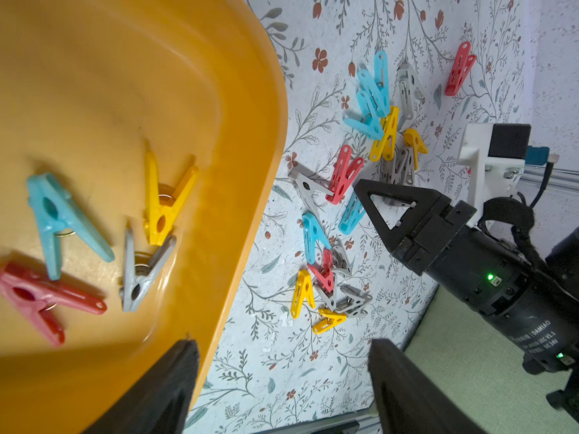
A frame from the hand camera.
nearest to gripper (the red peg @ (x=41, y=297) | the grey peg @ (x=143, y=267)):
The grey peg
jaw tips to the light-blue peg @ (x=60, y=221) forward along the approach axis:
51 millimeters
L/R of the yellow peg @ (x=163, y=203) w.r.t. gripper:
Left
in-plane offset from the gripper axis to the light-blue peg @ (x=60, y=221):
Left by 120 millimeters and up by 28 millimeters
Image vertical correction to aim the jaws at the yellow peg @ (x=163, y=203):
Up
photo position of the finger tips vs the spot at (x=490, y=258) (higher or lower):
Lower
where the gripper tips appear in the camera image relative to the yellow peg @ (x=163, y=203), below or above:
Below
